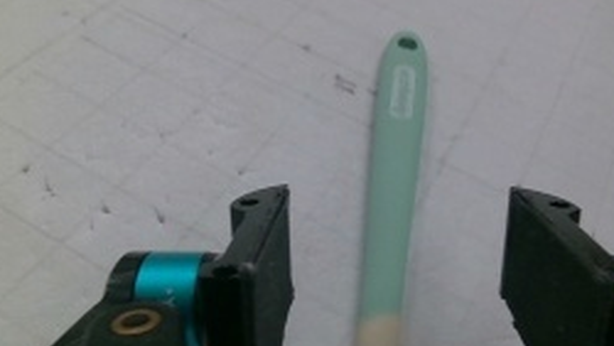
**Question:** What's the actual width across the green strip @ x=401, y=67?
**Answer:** approximately 1.3 cm

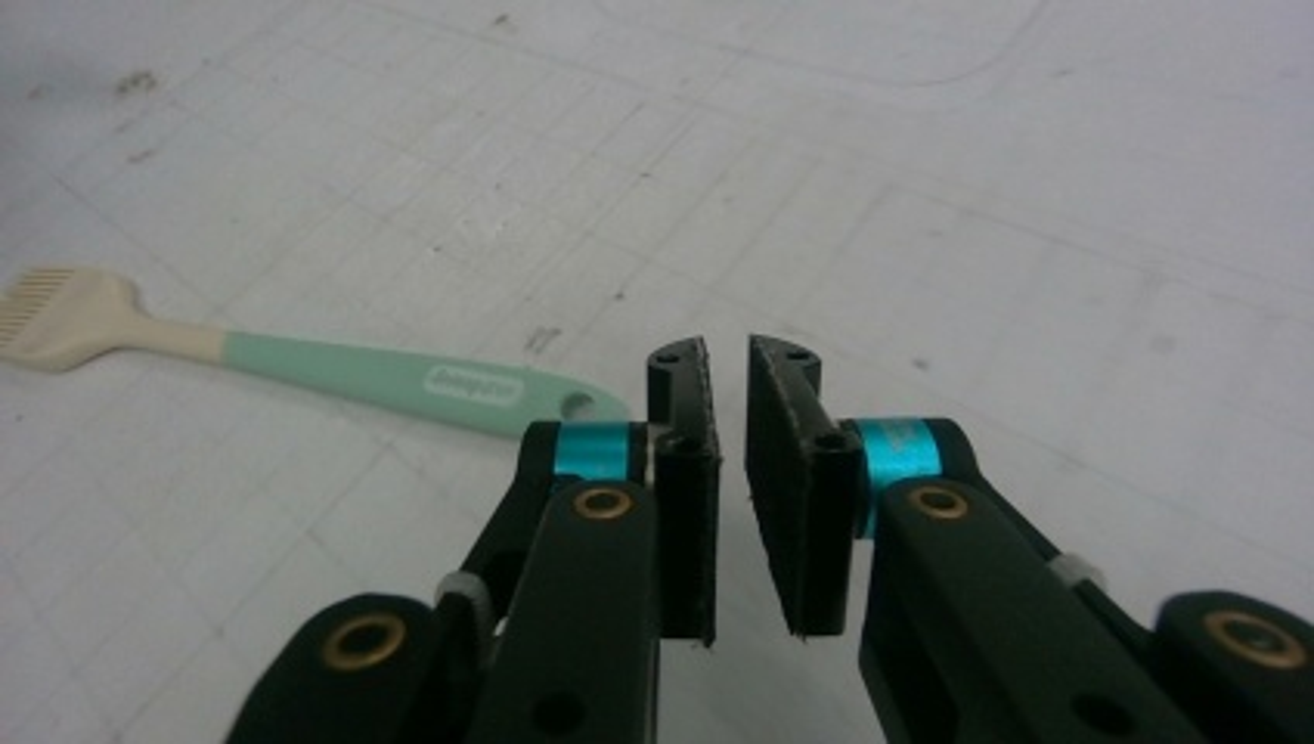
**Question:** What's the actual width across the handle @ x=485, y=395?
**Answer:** approximately 1.4 cm

